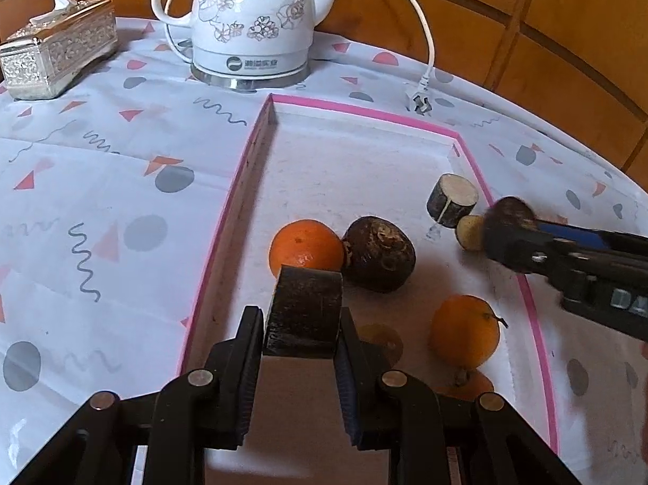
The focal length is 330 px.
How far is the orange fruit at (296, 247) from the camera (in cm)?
16.7
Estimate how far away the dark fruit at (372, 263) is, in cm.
19.1
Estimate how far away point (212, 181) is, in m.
0.237
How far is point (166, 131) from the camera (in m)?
0.274
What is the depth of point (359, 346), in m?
0.090
